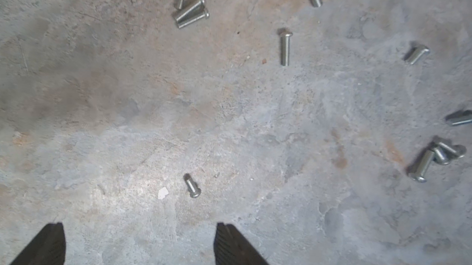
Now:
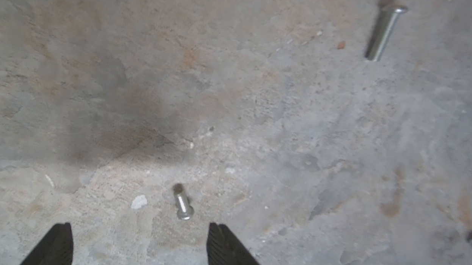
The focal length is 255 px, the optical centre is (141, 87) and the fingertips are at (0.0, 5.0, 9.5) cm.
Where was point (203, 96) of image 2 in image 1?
[188, 110]
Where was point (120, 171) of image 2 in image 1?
[146, 173]
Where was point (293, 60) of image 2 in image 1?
[238, 76]
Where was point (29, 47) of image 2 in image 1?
[78, 103]
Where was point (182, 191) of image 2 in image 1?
[190, 178]
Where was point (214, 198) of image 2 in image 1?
[213, 179]
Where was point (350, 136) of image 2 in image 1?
[291, 116]
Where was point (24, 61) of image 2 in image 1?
[75, 112]
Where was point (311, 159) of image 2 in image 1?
[271, 137]
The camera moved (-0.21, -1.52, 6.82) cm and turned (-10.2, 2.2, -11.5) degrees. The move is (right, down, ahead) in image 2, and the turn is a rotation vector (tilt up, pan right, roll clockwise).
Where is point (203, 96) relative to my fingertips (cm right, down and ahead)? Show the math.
In image 1: (188, 110)
Lens distortion: small
Without the rotation = (188, 110) rotated by (10.2, -2.2, 11.5) degrees = (177, 73)
Disparity in x = 177 − 203 = -26 px
Pixels from centre = 177 − 141 = 36 px
Depth = (focal length × move right − pixels from centre × move ahead) ÷ disparity = (255 × (-0.21) − 36 × 6.82) ÷ (-26) = (-53.55 − 245.52) ÷ (-26) = -299.07 ÷ (-26) = 11.5 cm
Right of the camera = (x − centre x) × depth ÷ focal length = (203 − 141) × 11.5 ÷ 255 = 2.8 cm
Down from the camera = (y − centre y) × depth ÷ focal length = (96 − 87) × 11.5 ÷ 255 = 0.4 cm
From the fingertips = (right, down, depth) − fingertips = (2.8, 0.4, 11.5) − (0.0, 5.0, 9.5) = (2.8, -4.6, 2.0) cm
Would the fingertips close on that exact spot? no
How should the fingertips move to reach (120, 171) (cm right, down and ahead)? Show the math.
In image 1: (146, 173)
Lens distortion: small, but non-square pixels can throw off triangulation
Depth ≈ 12.5 cm
Right of the camera ≈ -1.0 cm
Down from the camera ≈ 3.9 cm
From the fingertips = (right, down, depth) − fingertips = (-1.0, 3.9, 12.5) − (0.0, 5.0, 9.5) = (-1.0, -1.1, 3.0) cm
Would the fingertips close on that exact spot? no
